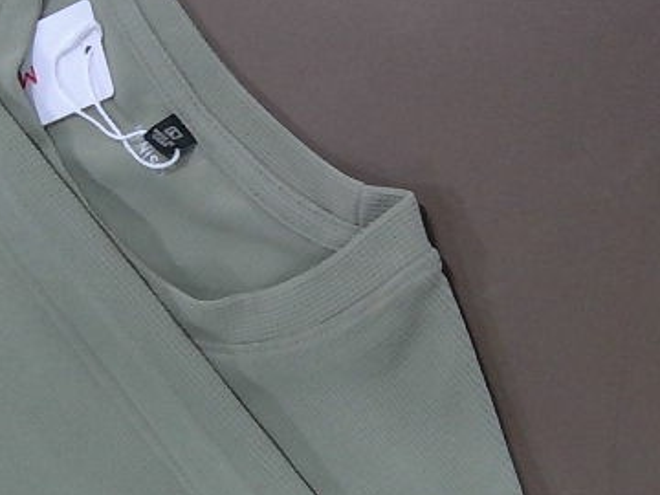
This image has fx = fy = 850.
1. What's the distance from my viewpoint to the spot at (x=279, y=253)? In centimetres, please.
30.1 centimetres.
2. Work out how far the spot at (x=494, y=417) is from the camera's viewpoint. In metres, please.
0.278 metres.
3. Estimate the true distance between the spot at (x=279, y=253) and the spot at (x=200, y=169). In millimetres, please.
43 millimetres.
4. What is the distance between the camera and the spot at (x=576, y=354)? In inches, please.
10.5 inches.
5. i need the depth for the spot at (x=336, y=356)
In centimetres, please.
29.6 centimetres.
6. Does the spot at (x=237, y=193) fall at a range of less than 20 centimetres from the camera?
No.
